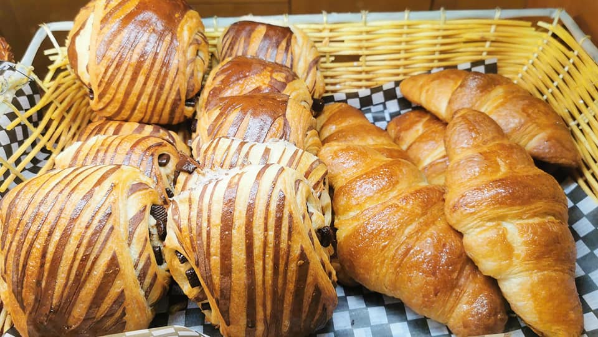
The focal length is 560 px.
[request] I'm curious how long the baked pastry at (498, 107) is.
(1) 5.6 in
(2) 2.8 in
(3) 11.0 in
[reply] (1) 5.6 in
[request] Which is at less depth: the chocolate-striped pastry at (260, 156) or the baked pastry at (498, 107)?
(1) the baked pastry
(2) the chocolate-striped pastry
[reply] (2) the chocolate-striped pastry
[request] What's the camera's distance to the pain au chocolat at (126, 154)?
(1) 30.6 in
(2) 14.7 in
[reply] (2) 14.7 in
